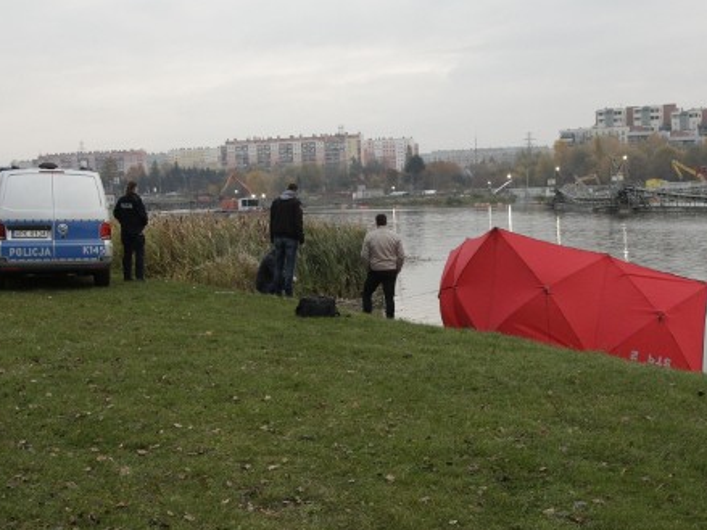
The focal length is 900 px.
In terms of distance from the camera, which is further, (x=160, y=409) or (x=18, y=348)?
(x=18, y=348)

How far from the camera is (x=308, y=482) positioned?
5.92 metres

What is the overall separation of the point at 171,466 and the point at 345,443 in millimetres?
1259

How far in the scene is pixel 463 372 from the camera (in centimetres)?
883

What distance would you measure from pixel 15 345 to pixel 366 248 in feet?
21.0

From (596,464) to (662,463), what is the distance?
48 cm

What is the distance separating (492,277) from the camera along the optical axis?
1449 centimetres

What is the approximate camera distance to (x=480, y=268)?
14722 millimetres

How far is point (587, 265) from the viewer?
13.7 m

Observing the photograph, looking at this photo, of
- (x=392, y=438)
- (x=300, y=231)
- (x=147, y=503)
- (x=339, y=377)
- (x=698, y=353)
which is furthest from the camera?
(x=300, y=231)

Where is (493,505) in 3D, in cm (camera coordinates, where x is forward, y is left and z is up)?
(552, -87, -149)

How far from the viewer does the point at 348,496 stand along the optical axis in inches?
223

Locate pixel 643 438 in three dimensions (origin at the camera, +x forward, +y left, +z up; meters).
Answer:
(6.66, -2.19, -1.32)

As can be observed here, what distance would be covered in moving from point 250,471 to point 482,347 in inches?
190

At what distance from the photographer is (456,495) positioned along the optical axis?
567 cm

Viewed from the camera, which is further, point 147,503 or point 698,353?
point 698,353

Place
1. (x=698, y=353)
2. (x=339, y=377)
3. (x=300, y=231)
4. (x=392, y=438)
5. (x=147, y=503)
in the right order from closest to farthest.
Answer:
(x=147, y=503) < (x=392, y=438) < (x=339, y=377) < (x=698, y=353) < (x=300, y=231)

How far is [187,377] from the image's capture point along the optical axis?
28.4ft

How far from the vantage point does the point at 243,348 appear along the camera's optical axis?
10145mm

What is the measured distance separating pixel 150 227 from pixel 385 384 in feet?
46.0

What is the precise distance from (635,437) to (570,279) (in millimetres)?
7077

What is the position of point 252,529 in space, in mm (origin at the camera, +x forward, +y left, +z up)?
(5211, 581, -1519)
